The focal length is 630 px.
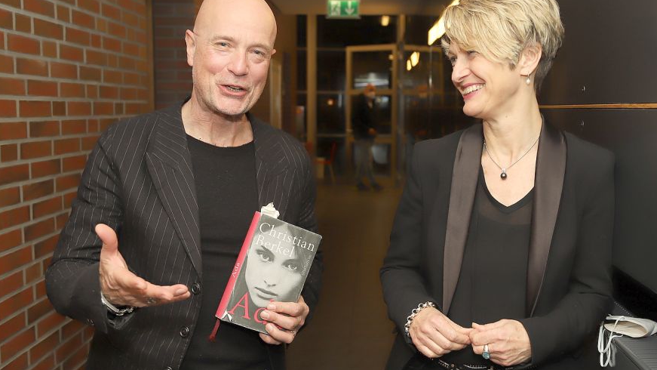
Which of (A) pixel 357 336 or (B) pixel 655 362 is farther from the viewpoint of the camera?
(A) pixel 357 336

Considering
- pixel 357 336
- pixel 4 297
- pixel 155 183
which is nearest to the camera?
pixel 155 183

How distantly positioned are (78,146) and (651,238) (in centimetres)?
274

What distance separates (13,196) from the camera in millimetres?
2648

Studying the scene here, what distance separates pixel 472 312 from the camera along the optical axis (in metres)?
1.67

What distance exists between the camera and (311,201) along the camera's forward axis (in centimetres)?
205

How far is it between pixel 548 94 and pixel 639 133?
81 centimetres

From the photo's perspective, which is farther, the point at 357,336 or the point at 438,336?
the point at 357,336

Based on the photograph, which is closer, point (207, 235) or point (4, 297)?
point (207, 235)

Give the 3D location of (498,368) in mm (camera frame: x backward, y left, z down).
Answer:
(-1636, -443, 477)

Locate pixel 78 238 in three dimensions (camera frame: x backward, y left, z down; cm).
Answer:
(-168, 66, 14)

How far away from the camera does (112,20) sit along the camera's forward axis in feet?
12.3

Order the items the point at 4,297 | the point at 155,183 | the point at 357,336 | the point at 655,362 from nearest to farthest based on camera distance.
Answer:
the point at 655,362
the point at 155,183
the point at 4,297
the point at 357,336

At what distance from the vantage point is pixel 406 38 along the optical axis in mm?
12494

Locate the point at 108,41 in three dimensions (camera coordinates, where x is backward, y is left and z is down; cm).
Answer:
(-367, 128, -84)

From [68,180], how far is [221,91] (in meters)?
1.72

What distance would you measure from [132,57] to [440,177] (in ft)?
9.59

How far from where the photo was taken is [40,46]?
2857mm

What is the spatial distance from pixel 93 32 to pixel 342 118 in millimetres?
12053

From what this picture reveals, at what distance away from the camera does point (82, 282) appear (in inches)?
61.8

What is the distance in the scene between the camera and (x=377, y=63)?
1414 cm

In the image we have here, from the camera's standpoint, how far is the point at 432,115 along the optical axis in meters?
7.32

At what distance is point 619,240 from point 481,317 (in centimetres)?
49
